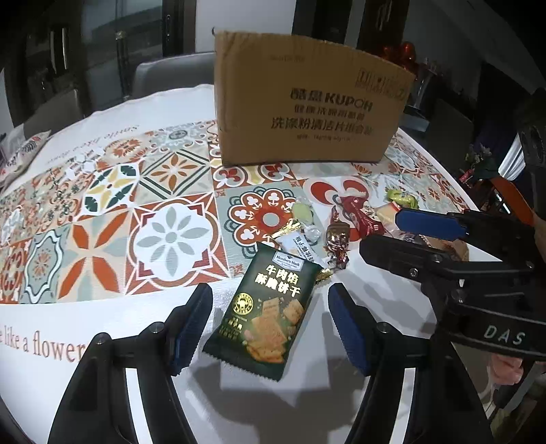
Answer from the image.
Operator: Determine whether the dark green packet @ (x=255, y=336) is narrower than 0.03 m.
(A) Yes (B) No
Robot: (B) No
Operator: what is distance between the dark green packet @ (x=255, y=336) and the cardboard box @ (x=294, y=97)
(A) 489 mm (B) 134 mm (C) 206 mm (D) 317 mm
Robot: (C) 206 mm
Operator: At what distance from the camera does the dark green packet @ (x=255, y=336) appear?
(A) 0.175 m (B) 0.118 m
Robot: (B) 0.118 m
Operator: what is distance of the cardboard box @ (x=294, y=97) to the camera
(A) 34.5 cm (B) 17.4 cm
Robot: (B) 17.4 cm
